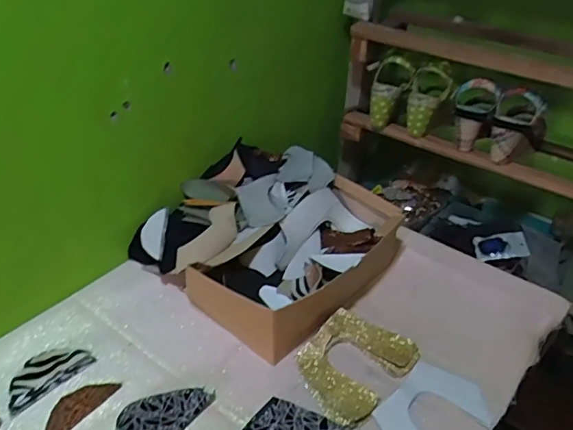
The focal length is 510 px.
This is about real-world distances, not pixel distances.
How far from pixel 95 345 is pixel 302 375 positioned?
0.995ft

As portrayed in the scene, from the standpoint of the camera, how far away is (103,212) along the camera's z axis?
78.3 centimetres

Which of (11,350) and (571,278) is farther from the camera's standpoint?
(571,278)

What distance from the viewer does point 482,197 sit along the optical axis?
1.44 meters

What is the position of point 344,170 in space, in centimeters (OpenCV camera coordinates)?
(15.3, -11.8, 135.6)

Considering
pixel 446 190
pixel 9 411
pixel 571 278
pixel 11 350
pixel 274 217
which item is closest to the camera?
pixel 9 411

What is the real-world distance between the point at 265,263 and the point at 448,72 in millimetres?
567

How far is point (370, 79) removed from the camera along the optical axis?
43.32 inches

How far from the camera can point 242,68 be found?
127.5 centimetres

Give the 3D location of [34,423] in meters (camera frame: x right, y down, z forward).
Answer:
(-0.310, 0.257, 0.614)

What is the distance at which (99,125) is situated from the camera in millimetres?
727

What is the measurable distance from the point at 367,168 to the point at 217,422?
85.8 centimetres

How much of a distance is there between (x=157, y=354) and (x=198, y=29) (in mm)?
513

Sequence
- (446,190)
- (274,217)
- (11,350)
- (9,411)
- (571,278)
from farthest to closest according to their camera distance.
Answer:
(446,190)
(571,278)
(274,217)
(11,350)
(9,411)

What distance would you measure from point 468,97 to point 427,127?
0.369 ft

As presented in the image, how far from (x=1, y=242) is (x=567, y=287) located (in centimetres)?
102.2

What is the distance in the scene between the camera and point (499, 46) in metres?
1.06

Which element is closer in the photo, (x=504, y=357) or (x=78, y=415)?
(x=78, y=415)

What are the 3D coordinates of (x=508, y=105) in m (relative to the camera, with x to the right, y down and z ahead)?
(0.466, -0.231, 1.075)

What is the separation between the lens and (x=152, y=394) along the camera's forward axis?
67.0 cm

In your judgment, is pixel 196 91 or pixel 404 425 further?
pixel 196 91

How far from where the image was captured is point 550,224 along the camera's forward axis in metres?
1.29

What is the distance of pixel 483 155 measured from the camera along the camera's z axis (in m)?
1.01
